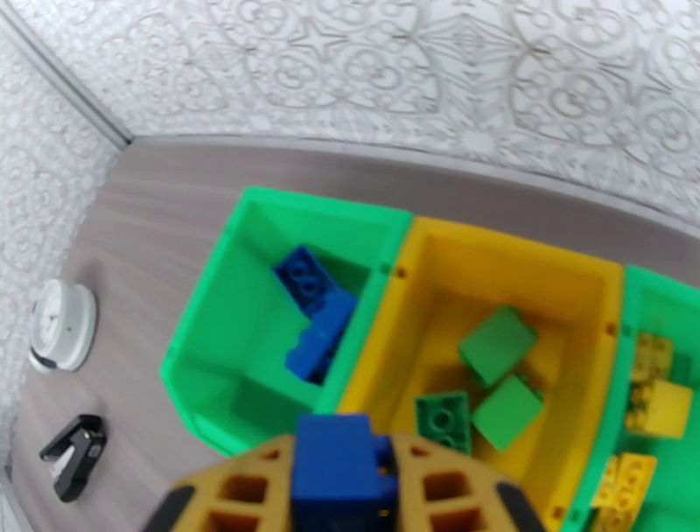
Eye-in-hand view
real distance the yellow bin located at <508, 254> to the blue lego located at <339, 464> (cm) = 14
camera range to the blue lego located at <339, 464> (cm) = 7
nearest to cam (the yellow bin located at <508, 254>|the spot at pixel <130, 165>) = yellow bin located at <508, 254>
lens-to-spot at pixel <123, 400> distance (cm) = 31
depth reading for the spot at pixel <146, 304> (cm) = 34
